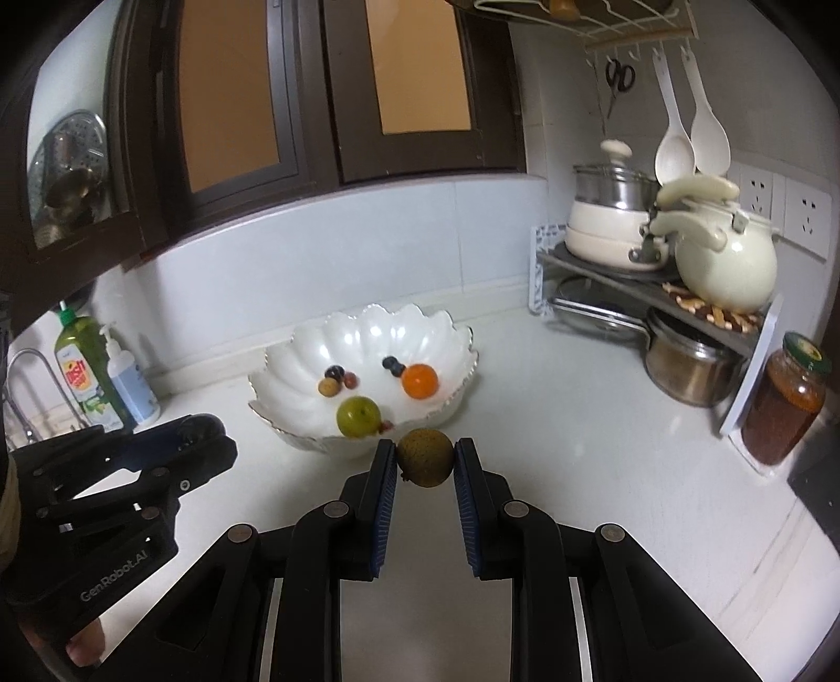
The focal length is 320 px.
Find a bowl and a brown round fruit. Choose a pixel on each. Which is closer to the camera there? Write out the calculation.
Bowl: at (315, 341), depth ≈ 47.1 cm
Brown round fruit: at (424, 458), depth ≈ 11.0 cm
Compare the depths: 11.0 < 47.1
Closer: brown round fruit
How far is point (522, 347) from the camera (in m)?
0.490
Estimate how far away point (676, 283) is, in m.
0.334
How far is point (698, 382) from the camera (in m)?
0.303
